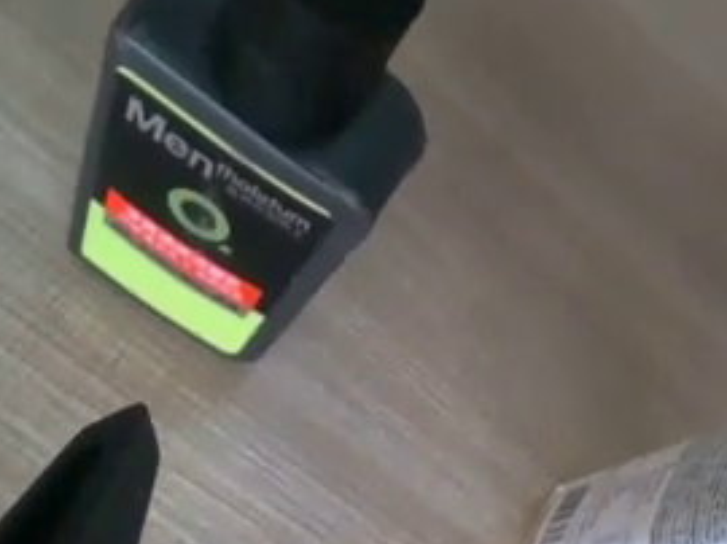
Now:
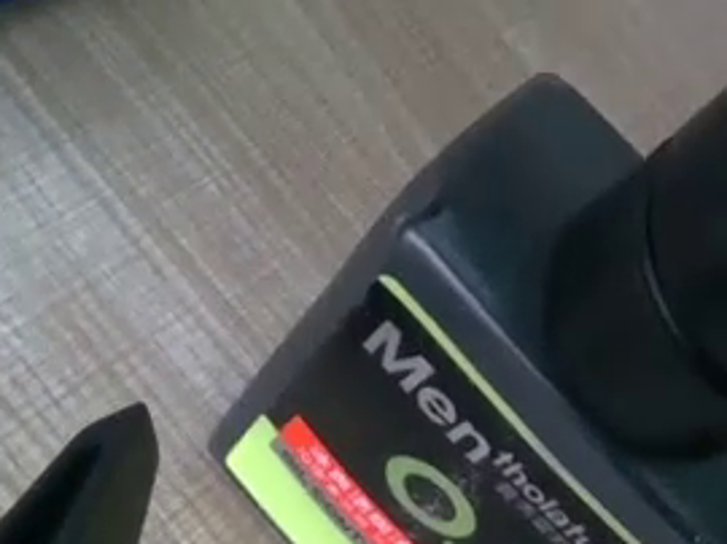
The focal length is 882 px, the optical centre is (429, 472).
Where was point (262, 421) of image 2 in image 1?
[93, 205]
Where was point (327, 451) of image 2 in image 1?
[135, 207]
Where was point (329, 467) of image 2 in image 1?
[140, 220]
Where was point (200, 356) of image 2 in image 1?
[46, 186]
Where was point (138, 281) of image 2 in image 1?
out of view
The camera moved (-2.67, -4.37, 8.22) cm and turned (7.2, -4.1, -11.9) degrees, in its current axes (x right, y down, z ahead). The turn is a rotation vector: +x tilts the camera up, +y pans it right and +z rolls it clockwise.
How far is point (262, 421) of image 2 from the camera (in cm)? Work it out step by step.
Match in image 1: (93, 205)
Lens distortion: small
With the camera's turn undone = (93, 205) rotated by (-7.2, 4.1, 11.9) degrees = (220, 273)
Parallax in y = 273 − 421 = -148 px
Pixels from centre = 273 − 472 = -199 px
Depth = (focal length × move down − pixels from centre × move ahead) ÷ parallax = (882 × (-4.37) − (-199) × 8.22) ÷ (-148) = (-3854.34 − (-1635.78)) ÷ (-148) = -2218.56 ÷ (-148) = 15.0 cm
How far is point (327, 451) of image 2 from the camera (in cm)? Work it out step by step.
Match in image 1: (135, 207)
Lens distortion: small
With the camera's turn undone = (135, 207) rotated by (-7.2, 4.1, 11.9) degrees = (258, 282)
Parallax in y = 282 − 451 = -169 px
Pixels from centre = 282 − 472 = -190 px
Depth = (focal length × move down − pixels from centre × move ahead) ÷ parallax = (882 × (-4.37) − (-190) × 8.22) ÷ (-169) = (-3854.34 − (-1561.8)) ÷ (-169) = -2292.54 ÷ (-169) = 13.6 cm
